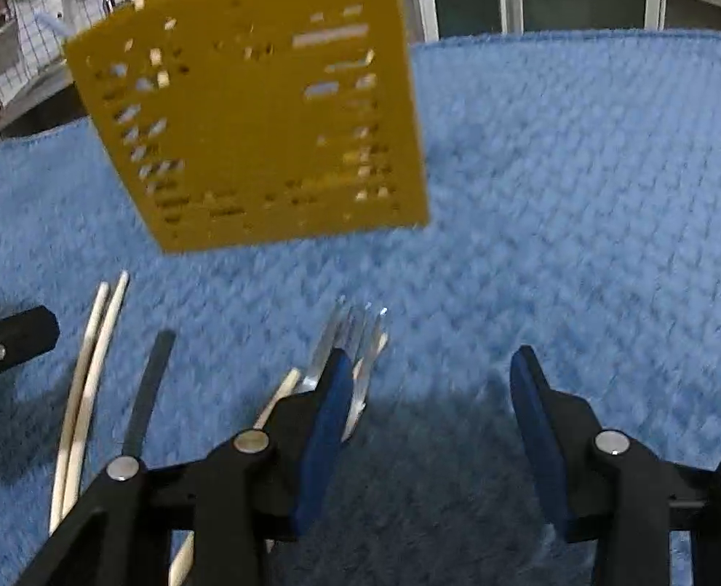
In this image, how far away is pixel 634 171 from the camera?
0.20 m

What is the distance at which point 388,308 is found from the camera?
183mm

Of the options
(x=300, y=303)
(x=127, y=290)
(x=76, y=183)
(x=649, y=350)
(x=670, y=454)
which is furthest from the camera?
(x=76, y=183)

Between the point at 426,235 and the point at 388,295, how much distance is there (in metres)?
0.04

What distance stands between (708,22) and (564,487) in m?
1.05

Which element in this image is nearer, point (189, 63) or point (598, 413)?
point (598, 413)

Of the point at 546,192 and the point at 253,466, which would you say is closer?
the point at 253,466

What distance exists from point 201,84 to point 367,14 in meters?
0.07

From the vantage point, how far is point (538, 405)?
93 mm

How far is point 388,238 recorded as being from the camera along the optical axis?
20.9 cm

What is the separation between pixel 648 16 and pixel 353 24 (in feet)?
3.28

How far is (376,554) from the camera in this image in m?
0.12

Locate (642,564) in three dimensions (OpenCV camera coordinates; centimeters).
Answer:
(3.8, 4.1, 4.6)

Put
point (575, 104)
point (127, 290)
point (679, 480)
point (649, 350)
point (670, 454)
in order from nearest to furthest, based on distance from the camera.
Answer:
point (679, 480)
point (670, 454)
point (649, 350)
point (127, 290)
point (575, 104)

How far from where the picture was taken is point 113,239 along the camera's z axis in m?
0.26

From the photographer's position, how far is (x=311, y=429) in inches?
3.58

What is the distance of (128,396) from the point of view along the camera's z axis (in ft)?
0.59

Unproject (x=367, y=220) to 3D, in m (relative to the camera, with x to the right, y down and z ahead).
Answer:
(0.003, -0.034, 0.211)

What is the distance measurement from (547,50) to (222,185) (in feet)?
0.98

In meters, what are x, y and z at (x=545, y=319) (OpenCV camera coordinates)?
(0.070, 0.011, 0.162)

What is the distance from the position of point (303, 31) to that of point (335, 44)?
0.044ft

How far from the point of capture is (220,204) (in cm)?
20.9

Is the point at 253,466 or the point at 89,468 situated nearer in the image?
the point at 253,466
